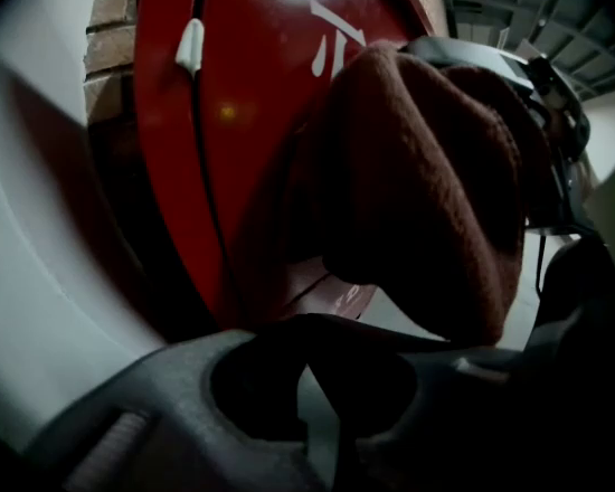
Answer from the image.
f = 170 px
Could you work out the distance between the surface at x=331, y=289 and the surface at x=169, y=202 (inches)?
About 6.4 in apart.
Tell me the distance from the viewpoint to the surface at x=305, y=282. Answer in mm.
Close to 130 mm.
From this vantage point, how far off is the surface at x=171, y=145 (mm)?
About 34 mm.
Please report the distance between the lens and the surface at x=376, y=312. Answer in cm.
The camera is 49.7 cm from the surface at x=376, y=312.
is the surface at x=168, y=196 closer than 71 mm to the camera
yes
